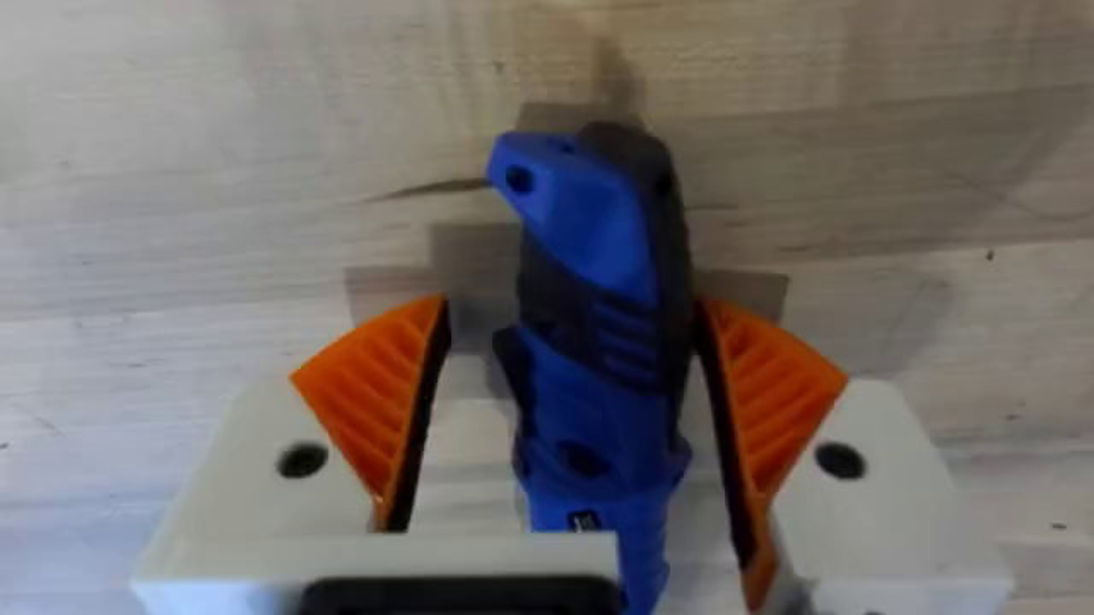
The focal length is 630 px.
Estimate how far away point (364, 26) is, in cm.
13.5
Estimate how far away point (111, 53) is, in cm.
14.0
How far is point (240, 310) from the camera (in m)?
0.18
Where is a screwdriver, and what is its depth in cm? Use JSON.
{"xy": [588, 342], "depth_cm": 14.0}
